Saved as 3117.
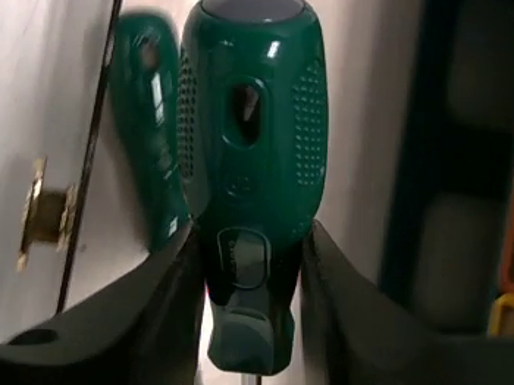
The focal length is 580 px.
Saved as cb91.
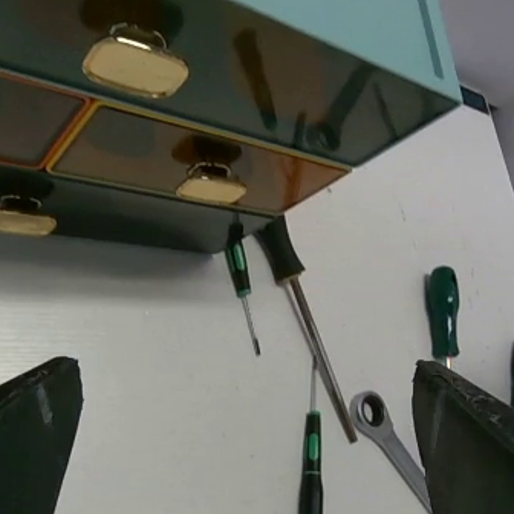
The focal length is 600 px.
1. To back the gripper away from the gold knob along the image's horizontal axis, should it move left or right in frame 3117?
Right.
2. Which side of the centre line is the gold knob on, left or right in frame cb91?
Left.
